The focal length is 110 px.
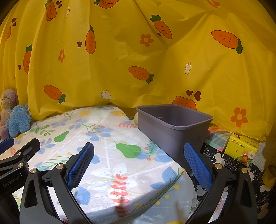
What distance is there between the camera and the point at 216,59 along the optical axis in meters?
0.34

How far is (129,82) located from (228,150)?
0.64m

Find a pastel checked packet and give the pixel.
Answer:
[218, 139]

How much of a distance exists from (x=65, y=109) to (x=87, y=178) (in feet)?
1.74

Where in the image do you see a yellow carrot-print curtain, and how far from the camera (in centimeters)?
[139, 59], 61.0 centimeters

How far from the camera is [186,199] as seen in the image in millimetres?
186

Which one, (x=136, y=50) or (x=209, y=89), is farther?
(x=136, y=50)

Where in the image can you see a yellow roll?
(271,176)

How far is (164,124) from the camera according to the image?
0.27 metres

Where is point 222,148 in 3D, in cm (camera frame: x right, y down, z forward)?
(34.6, 14.7, 33.0)

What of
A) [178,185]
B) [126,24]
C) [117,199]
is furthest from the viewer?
[126,24]

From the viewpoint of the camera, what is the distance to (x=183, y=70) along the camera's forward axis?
1.732ft

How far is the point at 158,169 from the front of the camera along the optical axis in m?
0.23

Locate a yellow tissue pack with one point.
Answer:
[242,148]

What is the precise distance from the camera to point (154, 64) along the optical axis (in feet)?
2.08

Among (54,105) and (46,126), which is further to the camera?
(54,105)

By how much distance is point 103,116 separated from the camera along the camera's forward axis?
495 mm

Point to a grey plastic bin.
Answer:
(172, 125)

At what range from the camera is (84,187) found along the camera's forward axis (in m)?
0.17

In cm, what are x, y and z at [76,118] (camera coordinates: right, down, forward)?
(-31.6, 3.2, 49.9)

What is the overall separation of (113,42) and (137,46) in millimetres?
147

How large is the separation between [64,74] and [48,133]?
0.33m
